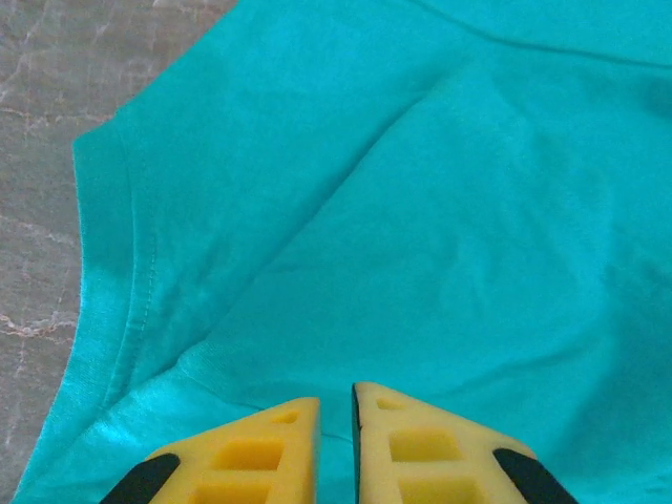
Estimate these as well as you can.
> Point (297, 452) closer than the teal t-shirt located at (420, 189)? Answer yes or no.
yes
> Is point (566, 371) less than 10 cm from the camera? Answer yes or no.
no
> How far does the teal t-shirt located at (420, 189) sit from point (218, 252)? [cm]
about 7.5 cm
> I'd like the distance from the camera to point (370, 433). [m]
about 0.070 m
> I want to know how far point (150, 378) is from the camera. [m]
about 0.140 m
